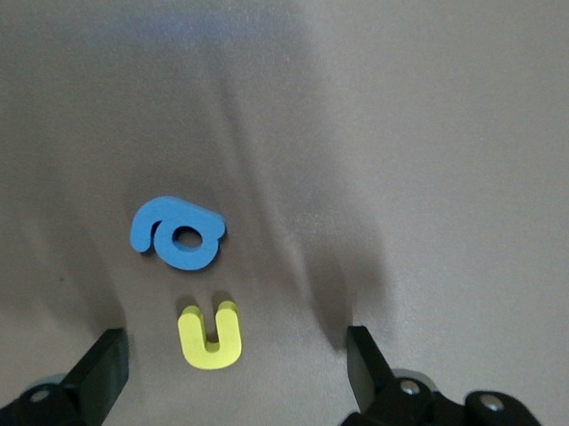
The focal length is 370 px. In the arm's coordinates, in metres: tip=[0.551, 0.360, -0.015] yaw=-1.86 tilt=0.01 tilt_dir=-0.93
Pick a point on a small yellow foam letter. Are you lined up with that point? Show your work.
Small yellow foam letter: at (203, 354)
Spot straight below the gripper: (237, 332)
Gap right in the image ≈ -0.013 m
Gap up in the image ≈ 0.000 m
Image right, in the arm's axes = (cos(yaw), sin(yaw)) = (cos(-1.86), sin(-1.86)) = (-0.285, -0.958)
Image up, in the arm's axes = (-sin(yaw), cos(yaw)) = (0.958, -0.285)
Move = gap right × image right + gap up × image up = -0.013 × (-0.285, -0.958) + 0.000 × (0.958, -0.285) = (0.004, 0.012) m
New position = tip + move = (0.551, 0.360) + (0.004, 0.012) = (0.555, 0.372) m
Distance to move = √(0.004² + 0.012²) = 0.013 m
Lined up (within 0.02 m)? 0.013 < 0.02, so yes
